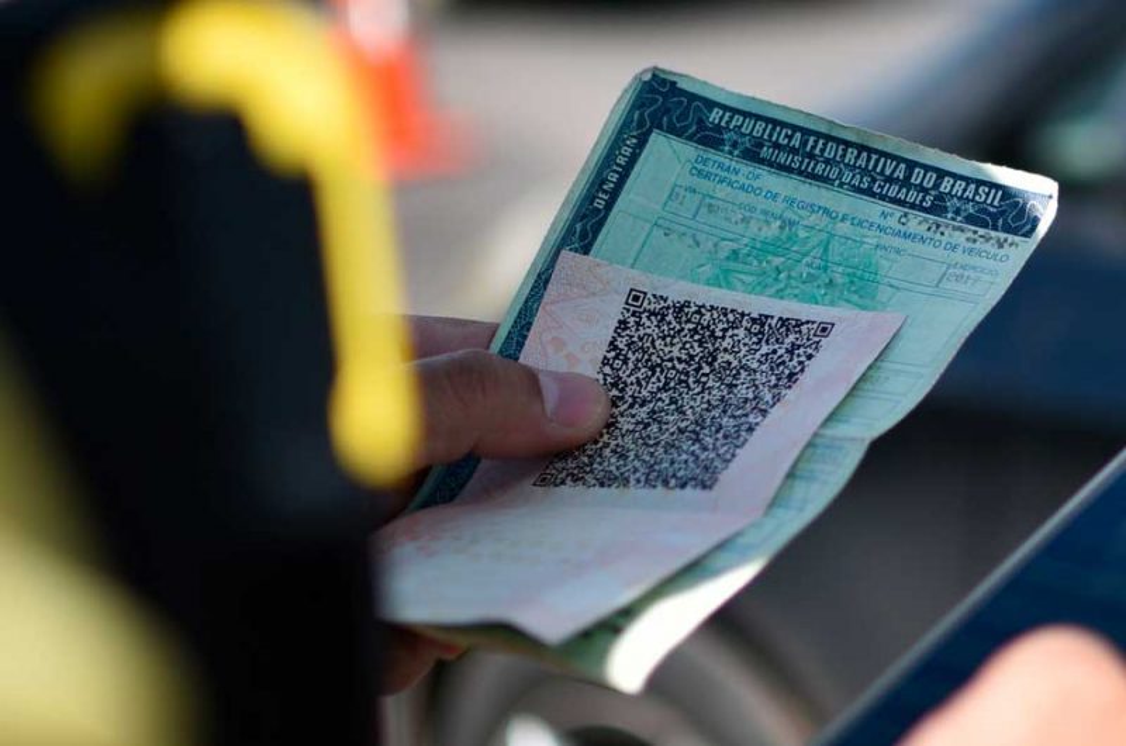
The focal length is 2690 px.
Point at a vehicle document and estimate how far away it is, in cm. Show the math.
Position in the image: (714, 261)
Edge pixels: (466, 638), (905, 142)
Span in pixels = √((905 − 466)² + (638 − 142)²) = 662 px
Physical span ≈ 15.5 cm
Depth = focal length × physical span / span in pixels = 2690 × 15.5 / 662 = 63.0 cm
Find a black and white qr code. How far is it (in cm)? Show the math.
Position in the image: (686, 393)
Edge pixels: (539, 486), (812, 320)
Span in pixels = √((812 − 539)² + (486 − 320)²) = 320 px
Physical span ≈ 7.3 cm
Depth = focal length × physical span / span in pixels = 2690 × 7.3 / 320 = 61.4 cm
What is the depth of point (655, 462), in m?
0.599
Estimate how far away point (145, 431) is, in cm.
44.3
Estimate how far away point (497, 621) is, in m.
0.523
